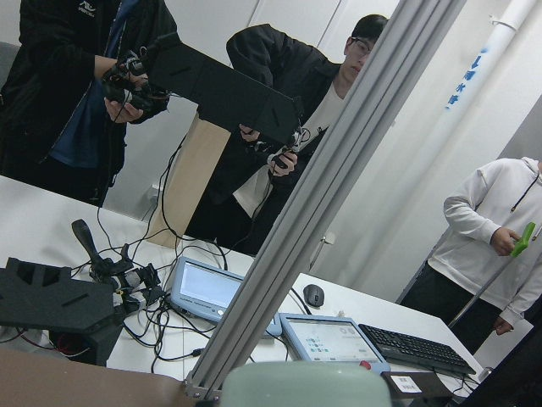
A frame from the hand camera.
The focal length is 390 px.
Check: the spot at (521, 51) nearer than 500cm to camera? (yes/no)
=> yes
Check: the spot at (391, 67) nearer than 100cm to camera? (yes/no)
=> yes
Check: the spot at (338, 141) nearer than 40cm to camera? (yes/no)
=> no
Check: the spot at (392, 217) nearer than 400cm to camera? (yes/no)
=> yes
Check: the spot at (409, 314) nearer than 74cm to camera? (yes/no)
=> no
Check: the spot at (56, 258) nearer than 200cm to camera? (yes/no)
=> yes
